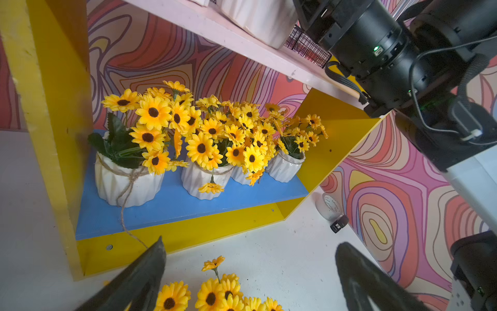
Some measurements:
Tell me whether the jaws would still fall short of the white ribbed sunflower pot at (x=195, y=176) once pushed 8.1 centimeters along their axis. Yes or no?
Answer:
yes
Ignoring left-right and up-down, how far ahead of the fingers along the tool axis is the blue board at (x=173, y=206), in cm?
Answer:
16.4 centimeters
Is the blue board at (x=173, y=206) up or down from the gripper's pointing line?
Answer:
down
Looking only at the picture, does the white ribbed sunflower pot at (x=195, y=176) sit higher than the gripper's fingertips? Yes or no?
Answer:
yes
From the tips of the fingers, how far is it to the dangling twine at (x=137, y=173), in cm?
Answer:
20.2 centimeters
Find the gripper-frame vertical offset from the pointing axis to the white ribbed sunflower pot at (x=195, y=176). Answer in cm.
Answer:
down: 8.1 centimeters
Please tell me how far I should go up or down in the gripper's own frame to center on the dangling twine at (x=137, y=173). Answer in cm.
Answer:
down: 3.8 centimeters
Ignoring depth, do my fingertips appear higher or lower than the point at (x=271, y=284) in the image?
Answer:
higher
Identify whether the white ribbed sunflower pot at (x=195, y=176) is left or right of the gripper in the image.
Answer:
left
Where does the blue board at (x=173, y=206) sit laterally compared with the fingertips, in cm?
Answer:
left: 13.0 centimeters
